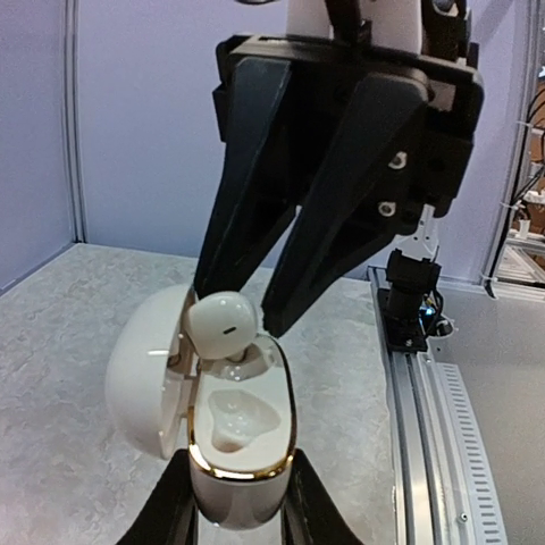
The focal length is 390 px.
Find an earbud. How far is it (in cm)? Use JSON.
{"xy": [221, 323], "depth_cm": 8.7}
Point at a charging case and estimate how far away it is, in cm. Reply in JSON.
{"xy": [236, 403], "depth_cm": 8.0}
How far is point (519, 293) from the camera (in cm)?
75.9
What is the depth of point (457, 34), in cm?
18.0
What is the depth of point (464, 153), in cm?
11.7
